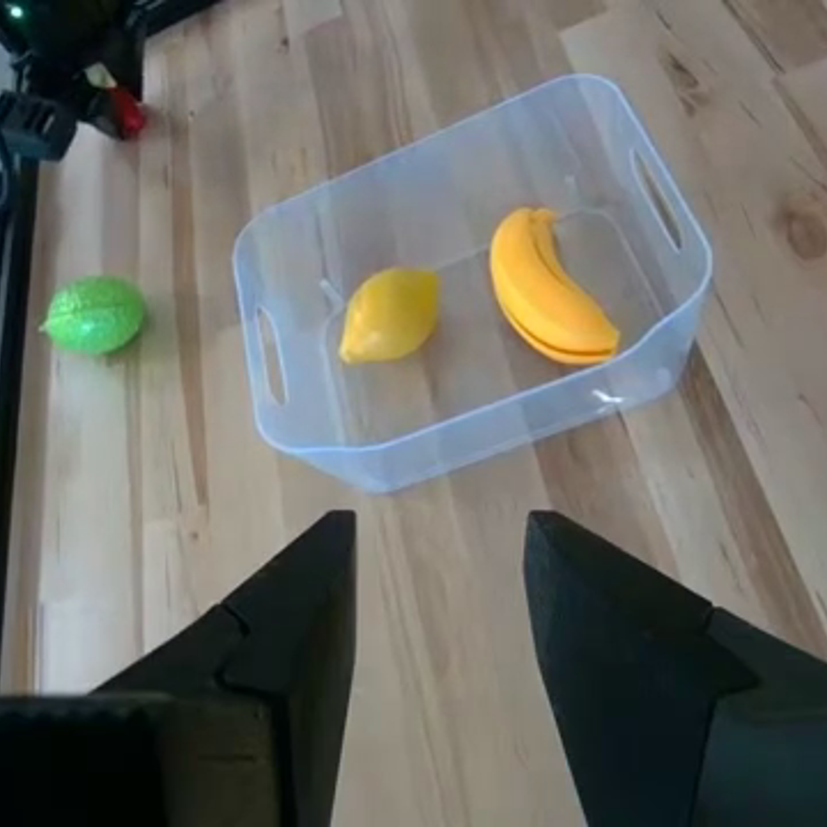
Say whether the arm needs to shift left or right to align with the yellow lemon at pixel [389, 315]. Reply in plain English.

left

What forward distance along the gripper's pointing direction separates the fingertips from the yellow lemon at pixel [389, 315] in cm? Reply in plain English.

27.5 centimeters in the pointing direction.

Tell me the along-axis distance from the gripper's tips to the banana at pixel [547, 286]. Report lengths in cm. Reply in plain English.

About 24.5 centimeters along the axis.

For the next grasp on the banana at pixel [547, 286], shift left or shift right? Reply in plain English.

Easy: right.

